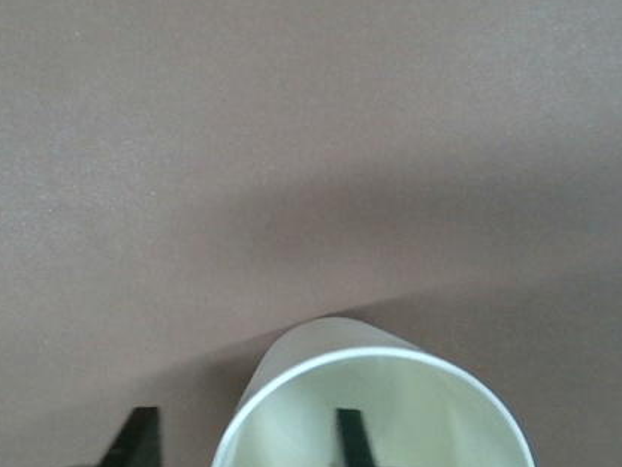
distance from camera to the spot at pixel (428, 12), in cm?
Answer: about 21.0 centimeters
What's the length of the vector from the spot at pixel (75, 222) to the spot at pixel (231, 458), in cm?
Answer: about 10.2 centimeters
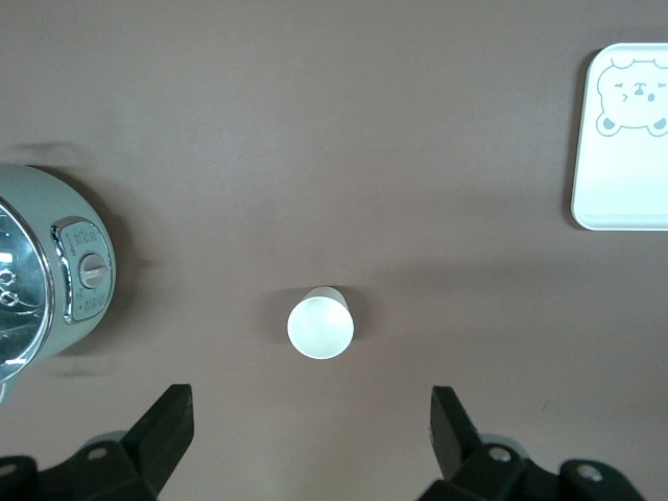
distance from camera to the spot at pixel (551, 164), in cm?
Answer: about 50.9 centimeters
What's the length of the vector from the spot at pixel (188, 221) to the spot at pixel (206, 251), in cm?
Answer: about 4.5 centimeters
